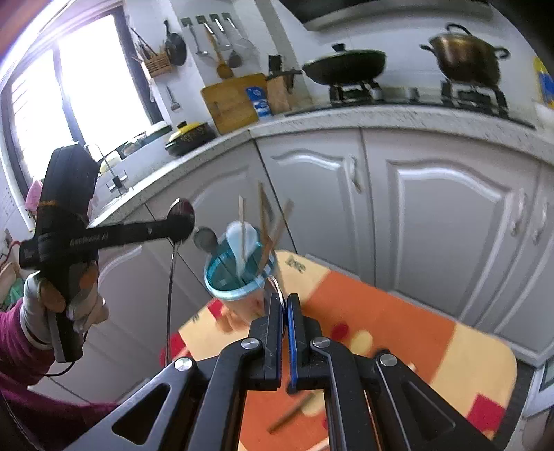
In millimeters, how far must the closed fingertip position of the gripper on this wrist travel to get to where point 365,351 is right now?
222

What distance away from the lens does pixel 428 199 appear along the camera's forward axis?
412mm

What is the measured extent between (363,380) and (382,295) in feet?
1.011

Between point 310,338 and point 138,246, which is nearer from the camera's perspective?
point 310,338

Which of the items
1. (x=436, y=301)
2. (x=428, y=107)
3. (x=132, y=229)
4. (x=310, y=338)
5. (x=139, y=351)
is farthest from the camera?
(x=139, y=351)

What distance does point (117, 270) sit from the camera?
1.844ft

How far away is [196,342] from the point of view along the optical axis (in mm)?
376

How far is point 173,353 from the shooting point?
368mm

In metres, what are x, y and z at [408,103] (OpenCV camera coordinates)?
(0.297, -0.327, 0.341)

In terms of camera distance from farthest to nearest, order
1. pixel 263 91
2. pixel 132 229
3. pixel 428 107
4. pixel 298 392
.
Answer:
pixel 263 91 > pixel 428 107 > pixel 298 392 > pixel 132 229

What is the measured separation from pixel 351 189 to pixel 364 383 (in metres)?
0.597

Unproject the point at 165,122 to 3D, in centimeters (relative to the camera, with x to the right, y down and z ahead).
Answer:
(-66.4, -72.7, 97.0)

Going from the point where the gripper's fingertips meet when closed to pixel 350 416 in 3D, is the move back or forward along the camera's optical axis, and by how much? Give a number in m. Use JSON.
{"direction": "back", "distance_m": 0.085}

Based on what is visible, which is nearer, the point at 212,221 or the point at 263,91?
the point at 212,221

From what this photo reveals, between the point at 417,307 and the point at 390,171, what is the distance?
0.333 m

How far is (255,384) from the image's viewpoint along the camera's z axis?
0.222ft

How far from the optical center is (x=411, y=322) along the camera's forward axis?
0.272 metres

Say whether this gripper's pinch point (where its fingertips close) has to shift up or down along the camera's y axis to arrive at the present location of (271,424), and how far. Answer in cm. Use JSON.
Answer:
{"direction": "down", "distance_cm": 21.2}

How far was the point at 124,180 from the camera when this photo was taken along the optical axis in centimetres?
81.8

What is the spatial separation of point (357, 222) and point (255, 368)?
0.651 metres

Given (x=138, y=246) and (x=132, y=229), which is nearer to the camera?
(x=132, y=229)

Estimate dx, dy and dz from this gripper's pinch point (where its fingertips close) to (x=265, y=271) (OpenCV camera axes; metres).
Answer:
(-0.019, -0.001, 0.164)

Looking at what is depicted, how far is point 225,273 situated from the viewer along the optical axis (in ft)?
1.187

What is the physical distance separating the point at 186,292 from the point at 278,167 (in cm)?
59.7

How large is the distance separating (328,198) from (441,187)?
1.251 feet

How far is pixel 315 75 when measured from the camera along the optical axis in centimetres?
56.8

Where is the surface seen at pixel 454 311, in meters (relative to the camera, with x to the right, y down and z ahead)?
(0.591, 0.218, 0.517)
